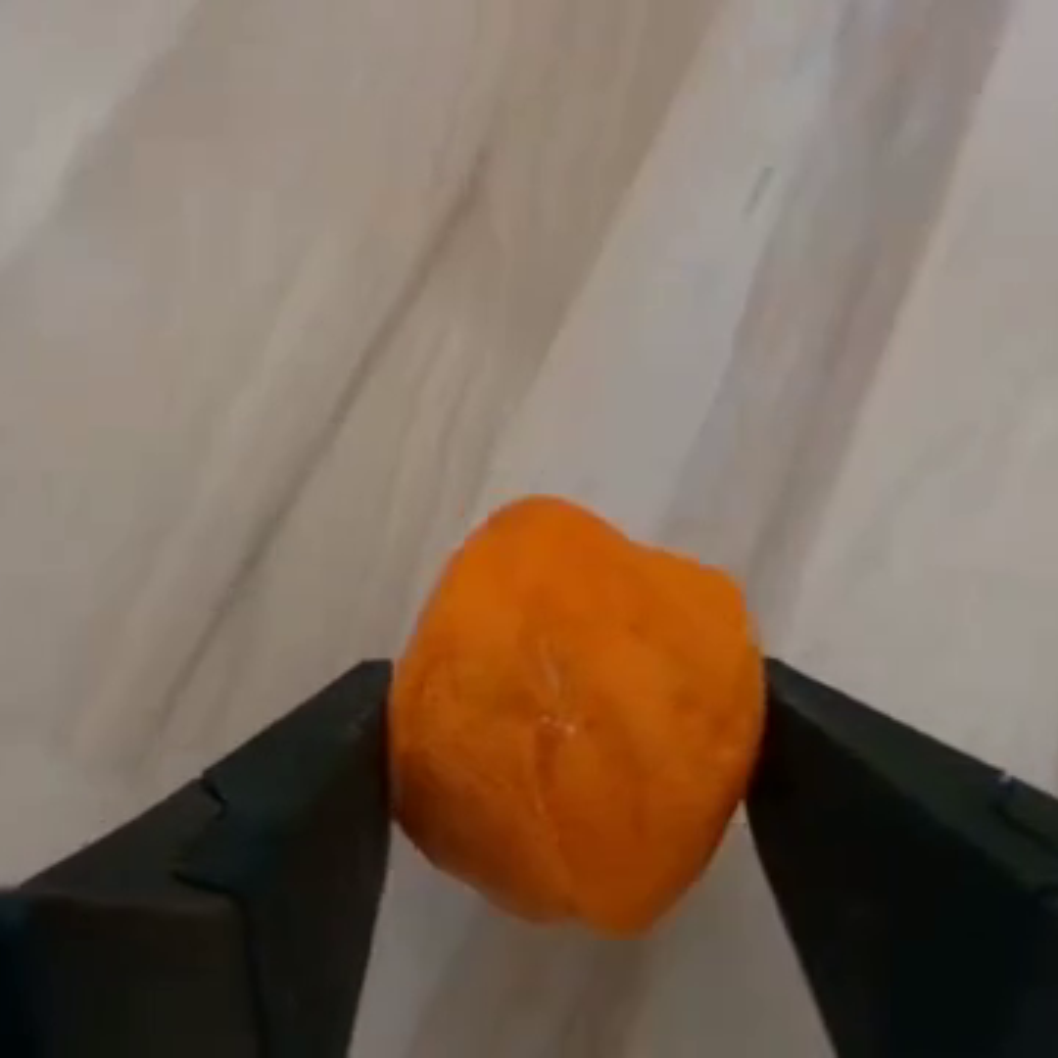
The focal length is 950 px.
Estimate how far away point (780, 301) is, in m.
0.143
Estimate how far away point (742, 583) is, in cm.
12.9
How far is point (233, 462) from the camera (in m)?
0.141
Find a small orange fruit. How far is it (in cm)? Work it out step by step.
Position in the image: (577, 677)
Endpoints: (490, 897), (655, 549)
Span in the image = sqrt((655 - 490)^2 + (897 - 549)^2) = 385 px
Physical span ≈ 3.7 cm
Depth = focal length * physical span / span in the image = 950 * 3.7 / 385 = 9.1 cm
